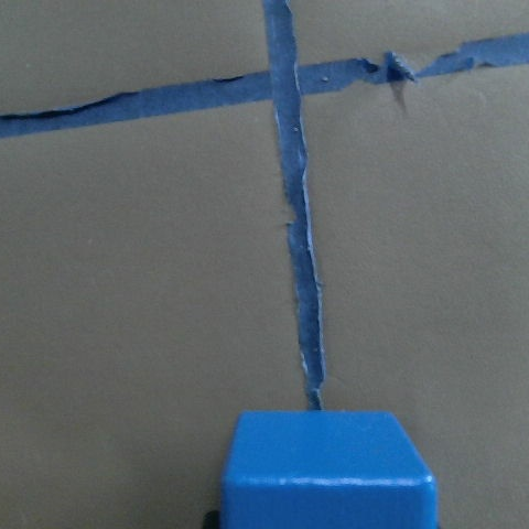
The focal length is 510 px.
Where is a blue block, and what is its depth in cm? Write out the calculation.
Position in the image: (303, 468)
Endpoints: (225, 470), (429, 470)
Size in the image = 429 - 225 = 204 px
True size ~ 4.9 cm
Depth = focal length * true size / size in the image = 510 * 4.9 / 204 = 12.2 cm
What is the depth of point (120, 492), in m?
0.179
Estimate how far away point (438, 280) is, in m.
0.168
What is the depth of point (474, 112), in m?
0.167
